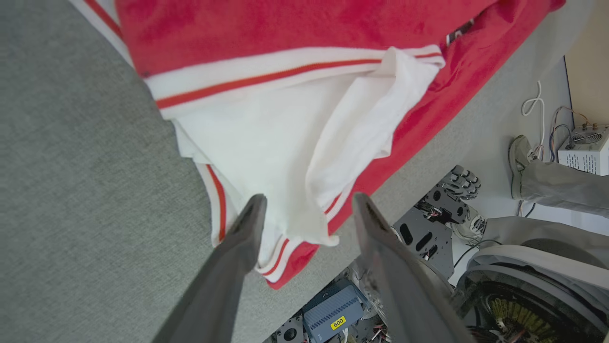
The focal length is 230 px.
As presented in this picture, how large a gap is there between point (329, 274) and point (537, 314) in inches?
9.56

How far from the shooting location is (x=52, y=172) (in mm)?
99

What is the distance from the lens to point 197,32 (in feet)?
0.34

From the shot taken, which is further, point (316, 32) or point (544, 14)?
point (544, 14)

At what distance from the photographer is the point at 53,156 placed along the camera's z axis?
0.10 m

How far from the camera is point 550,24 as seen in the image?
272mm

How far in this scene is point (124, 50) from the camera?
0.339 feet

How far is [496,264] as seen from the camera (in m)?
0.28

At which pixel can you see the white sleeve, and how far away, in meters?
[285, 143], 0.139 meters

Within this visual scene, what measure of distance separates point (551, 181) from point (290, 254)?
105.6cm

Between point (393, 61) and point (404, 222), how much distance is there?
450 millimetres

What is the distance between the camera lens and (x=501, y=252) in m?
0.28

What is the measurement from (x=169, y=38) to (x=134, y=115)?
40mm

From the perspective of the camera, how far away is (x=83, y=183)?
104 mm

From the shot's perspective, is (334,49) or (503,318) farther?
(503,318)

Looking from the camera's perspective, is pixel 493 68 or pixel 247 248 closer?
pixel 247 248

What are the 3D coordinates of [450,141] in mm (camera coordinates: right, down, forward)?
(147, -41, 230)

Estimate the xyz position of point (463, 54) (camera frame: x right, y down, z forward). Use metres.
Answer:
(0.125, -0.101, 0.178)
